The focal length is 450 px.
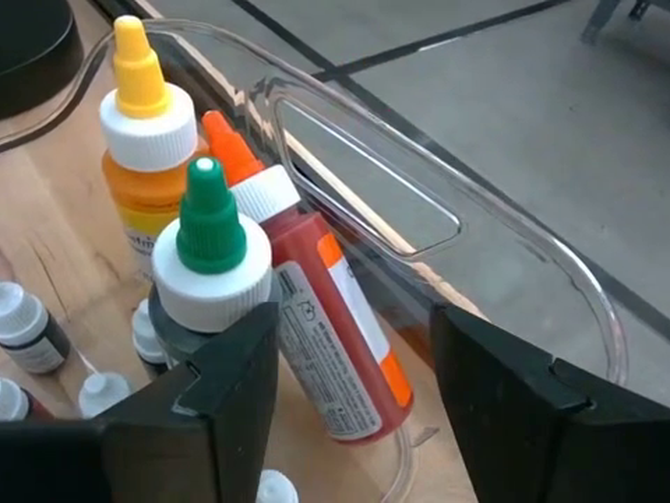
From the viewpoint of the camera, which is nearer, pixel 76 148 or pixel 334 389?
pixel 334 389

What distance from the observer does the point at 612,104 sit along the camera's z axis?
2054mm

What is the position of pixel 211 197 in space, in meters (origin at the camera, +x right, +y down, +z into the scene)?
(-0.026, -0.011, 0.093)

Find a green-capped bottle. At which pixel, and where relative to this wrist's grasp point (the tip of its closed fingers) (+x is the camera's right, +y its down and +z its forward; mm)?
[208, 273], offset (-36, -13, -9)

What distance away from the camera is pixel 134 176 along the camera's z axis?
5.26 inches

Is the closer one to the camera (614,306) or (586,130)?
(614,306)

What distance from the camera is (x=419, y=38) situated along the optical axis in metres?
2.191

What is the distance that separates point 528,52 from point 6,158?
250.0 centimetres

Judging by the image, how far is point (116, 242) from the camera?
0.719 ft

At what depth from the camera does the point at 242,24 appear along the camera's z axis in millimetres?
2068

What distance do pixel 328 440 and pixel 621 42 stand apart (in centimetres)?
300.6

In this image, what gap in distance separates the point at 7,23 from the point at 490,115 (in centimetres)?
185.4

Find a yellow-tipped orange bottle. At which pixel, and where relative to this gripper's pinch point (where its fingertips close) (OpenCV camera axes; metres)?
[140,140], offset (-0.062, -0.049, 0.016)

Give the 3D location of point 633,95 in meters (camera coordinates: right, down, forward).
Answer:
(1.384, -0.723, 2.120)

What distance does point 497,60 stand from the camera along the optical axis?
84.95 inches

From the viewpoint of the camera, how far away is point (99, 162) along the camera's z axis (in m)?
0.251

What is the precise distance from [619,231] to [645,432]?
5.827ft

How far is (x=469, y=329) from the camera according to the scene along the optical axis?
8.7cm

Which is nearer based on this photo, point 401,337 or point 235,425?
point 235,425
